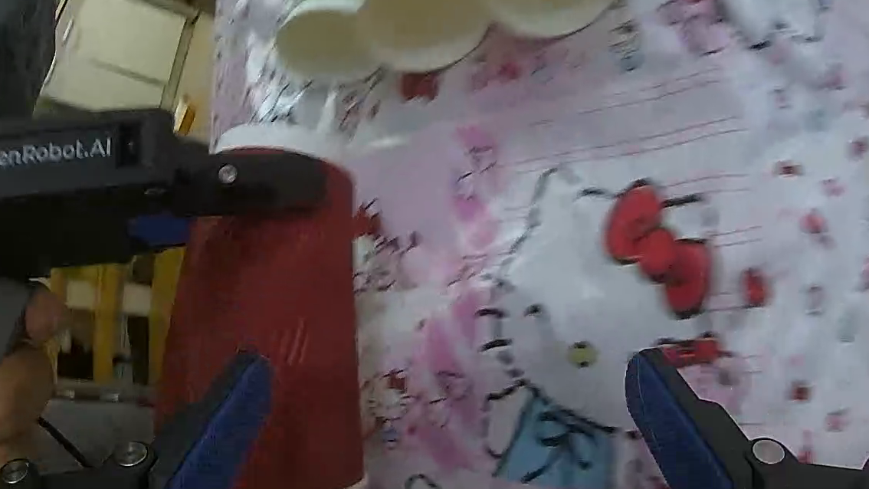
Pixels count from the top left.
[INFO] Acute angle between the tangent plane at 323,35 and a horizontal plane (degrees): 87
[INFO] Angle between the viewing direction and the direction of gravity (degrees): 42
